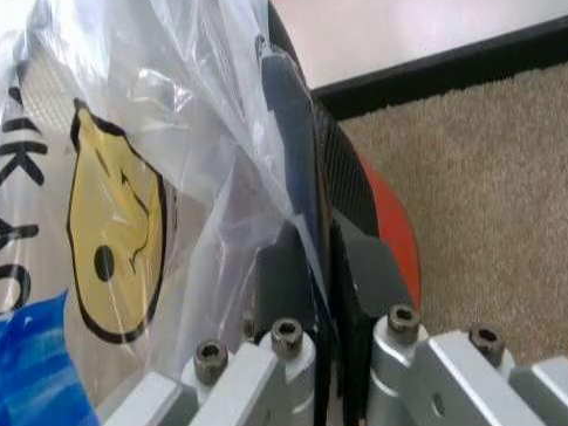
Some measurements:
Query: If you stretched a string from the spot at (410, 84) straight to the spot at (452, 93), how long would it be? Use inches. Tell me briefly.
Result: Around 2 inches, point to point.
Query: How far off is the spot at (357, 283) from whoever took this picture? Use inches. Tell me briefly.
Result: That's 4 inches.
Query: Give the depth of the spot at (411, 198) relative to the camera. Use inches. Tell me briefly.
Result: The depth is 18 inches.
